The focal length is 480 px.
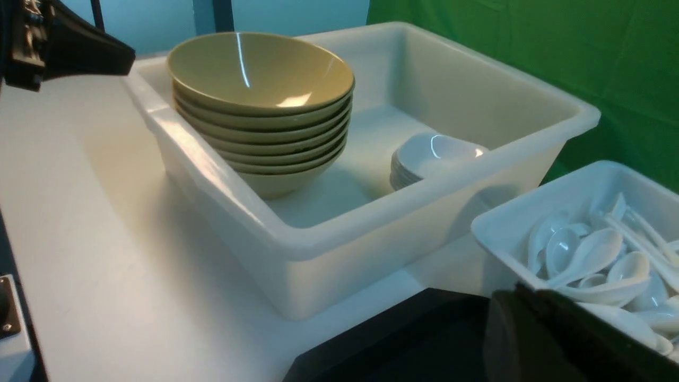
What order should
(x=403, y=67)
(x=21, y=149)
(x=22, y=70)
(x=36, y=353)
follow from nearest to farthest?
(x=22, y=70)
(x=36, y=353)
(x=21, y=149)
(x=403, y=67)

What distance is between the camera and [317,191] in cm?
68.7

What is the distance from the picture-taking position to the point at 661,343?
0.466 m

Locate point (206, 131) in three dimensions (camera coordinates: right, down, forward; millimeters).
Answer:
(-161, -77, 541)

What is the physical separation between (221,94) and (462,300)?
0.415 metres

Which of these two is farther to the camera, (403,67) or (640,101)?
(403,67)

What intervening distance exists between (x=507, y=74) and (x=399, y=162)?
0.232 meters

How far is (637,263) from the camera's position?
1.756ft

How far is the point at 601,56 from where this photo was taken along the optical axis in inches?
25.64

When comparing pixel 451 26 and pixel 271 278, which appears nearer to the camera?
pixel 271 278

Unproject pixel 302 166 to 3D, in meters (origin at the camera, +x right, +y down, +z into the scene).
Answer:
(-0.056, -0.040, 0.573)

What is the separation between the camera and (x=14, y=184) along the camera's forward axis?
25.46 inches

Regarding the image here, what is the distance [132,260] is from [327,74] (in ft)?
1.101

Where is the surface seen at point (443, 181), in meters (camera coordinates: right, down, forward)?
(0.095, -0.018, 0.486)

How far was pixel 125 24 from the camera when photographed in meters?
1.070

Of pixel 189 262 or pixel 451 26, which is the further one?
pixel 451 26

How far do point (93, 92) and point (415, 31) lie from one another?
1.934 feet

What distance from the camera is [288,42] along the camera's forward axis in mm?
670

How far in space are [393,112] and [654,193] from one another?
449mm

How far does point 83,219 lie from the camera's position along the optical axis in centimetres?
60.6

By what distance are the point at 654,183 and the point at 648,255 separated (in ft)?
0.384

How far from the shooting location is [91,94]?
86.6 centimetres

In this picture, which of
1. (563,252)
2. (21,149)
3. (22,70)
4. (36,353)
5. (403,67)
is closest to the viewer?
(22,70)
